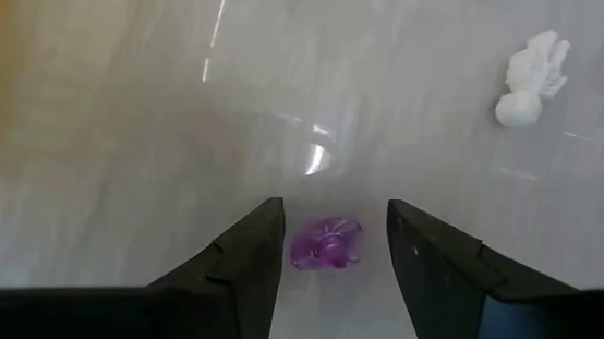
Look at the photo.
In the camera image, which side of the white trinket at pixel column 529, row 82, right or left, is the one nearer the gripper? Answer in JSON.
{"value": "left"}
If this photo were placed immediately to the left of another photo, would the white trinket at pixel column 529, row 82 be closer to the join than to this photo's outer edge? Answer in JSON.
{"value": "yes"}
